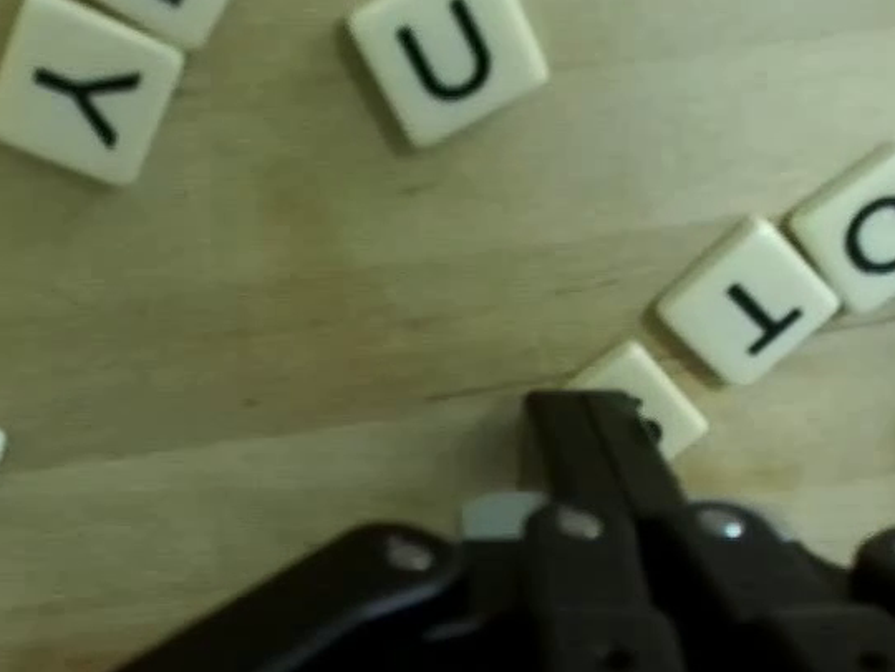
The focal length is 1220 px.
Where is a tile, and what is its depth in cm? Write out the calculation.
Location: (443, 32)
Opposite edges: (378, 85), (520, 7)
Apparent span = sqrt((520 - 378)^2 + (85 - 7)^2) = 162 px
Actual span ≈ 1.9 cm
Depth = focal length * actual span / apparent span = 1220 * 1.9 / 162 = 14.3 cm
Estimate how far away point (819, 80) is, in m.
0.155
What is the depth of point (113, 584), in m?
0.180
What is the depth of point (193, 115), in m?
0.148
